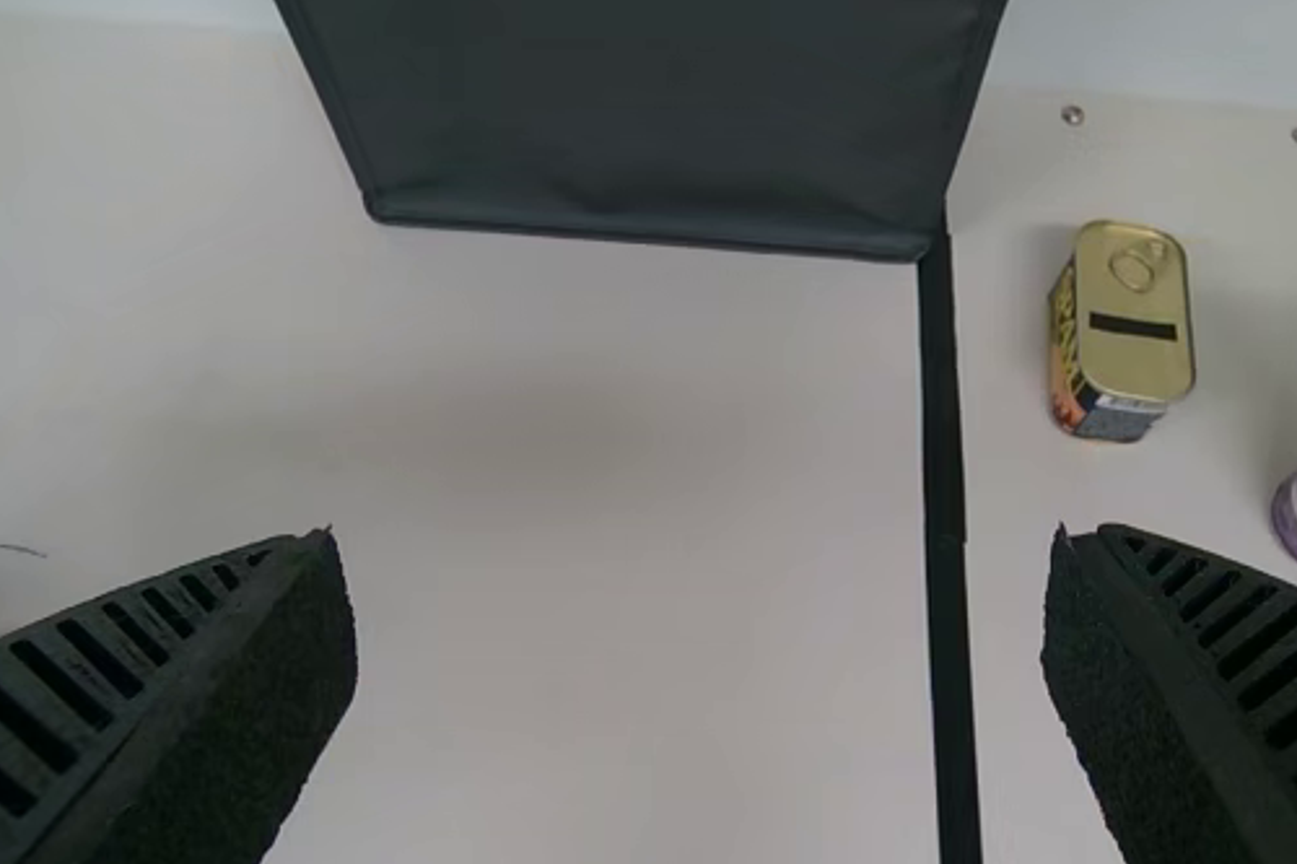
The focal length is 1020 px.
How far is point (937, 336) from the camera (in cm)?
52.5
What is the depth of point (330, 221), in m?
0.53
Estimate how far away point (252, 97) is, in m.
0.56
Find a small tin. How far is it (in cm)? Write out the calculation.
Position in the image: (1119, 304)
Edge pixels: (1123, 224), (1123, 439)
Size in pixels = 439 - 224 = 215 px
Actual size ≈ 10.8 cm
Distance from the camera = focal length × actual size / size in pixels = 1020 × 10.8 / 215 = 51.2 cm
